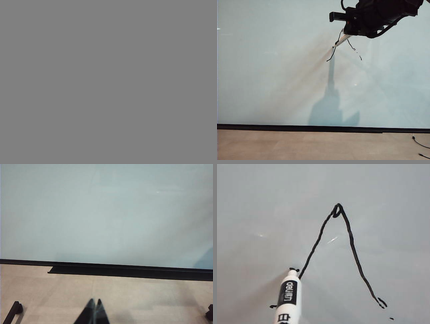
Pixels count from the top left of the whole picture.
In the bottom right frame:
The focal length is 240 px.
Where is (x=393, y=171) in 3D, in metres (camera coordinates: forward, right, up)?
(0.144, 0.040, 0.042)

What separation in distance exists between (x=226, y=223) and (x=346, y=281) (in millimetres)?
100

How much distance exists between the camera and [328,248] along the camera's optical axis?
0.559ft

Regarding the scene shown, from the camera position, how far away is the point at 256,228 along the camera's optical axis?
179 mm

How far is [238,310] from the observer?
216mm

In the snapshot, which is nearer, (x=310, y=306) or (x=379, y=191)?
(x=379, y=191)

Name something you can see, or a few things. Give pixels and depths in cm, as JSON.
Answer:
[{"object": "pen", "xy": [286, 320], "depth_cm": 10.5}]

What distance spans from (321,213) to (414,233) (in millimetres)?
59

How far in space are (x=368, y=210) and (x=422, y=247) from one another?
0.132 ft

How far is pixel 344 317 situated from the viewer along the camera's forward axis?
0.190m

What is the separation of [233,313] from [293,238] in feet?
0.330

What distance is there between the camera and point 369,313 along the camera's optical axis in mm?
182

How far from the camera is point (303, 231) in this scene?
170mm

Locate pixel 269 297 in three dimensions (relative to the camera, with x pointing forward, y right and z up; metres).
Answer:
(0.202, -0.045, -0.044)

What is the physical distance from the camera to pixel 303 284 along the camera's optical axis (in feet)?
0.618

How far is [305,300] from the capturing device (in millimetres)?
194
